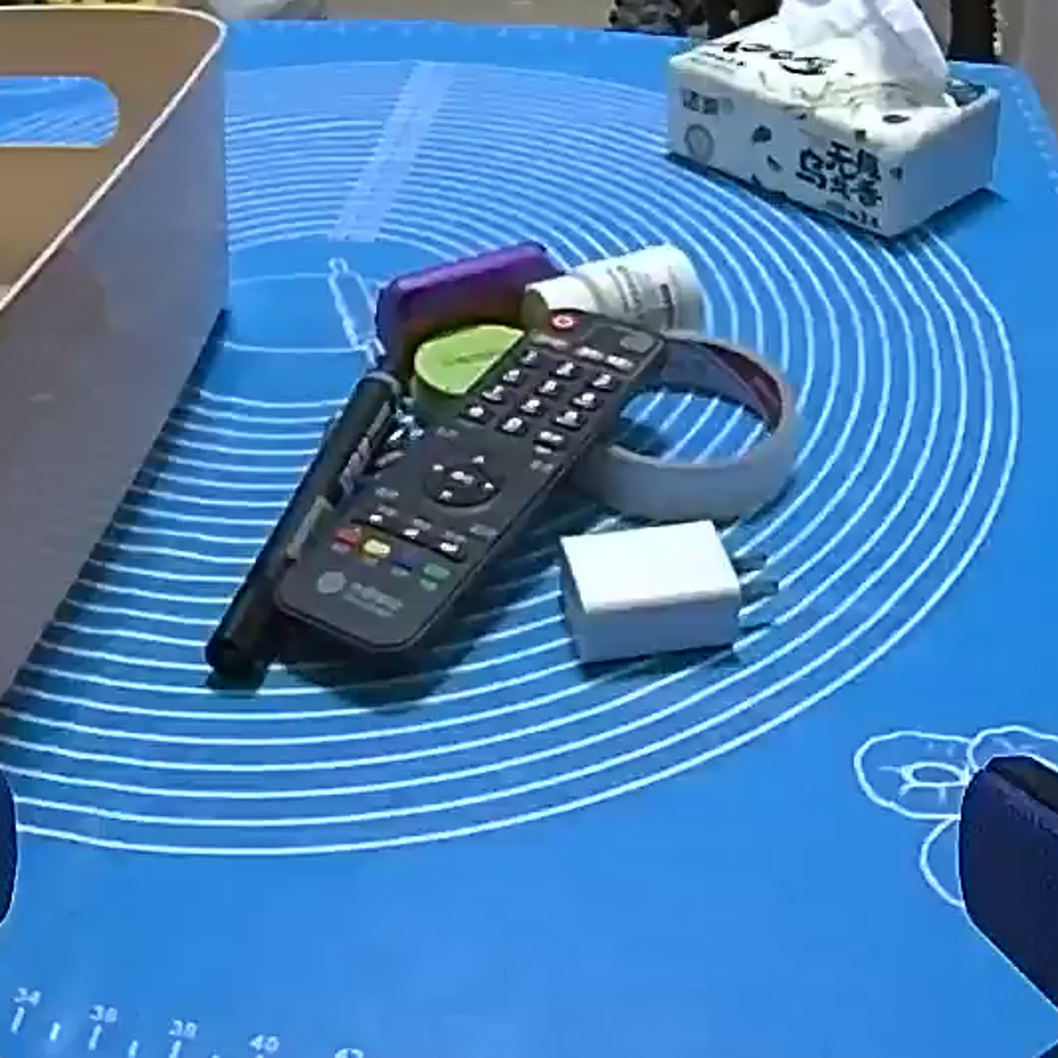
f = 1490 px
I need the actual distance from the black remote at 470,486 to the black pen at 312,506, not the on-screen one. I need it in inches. ~2.0 inches.
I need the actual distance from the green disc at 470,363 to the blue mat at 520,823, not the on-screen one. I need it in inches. ~7.7 inches.
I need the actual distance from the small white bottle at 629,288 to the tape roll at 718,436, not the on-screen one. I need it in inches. ~2.6 inches.
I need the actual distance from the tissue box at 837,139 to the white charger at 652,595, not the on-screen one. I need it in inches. ~11.7 inches.
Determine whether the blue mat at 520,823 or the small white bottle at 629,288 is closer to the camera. The blue mat.
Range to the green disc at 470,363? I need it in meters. ~0.526 meters.
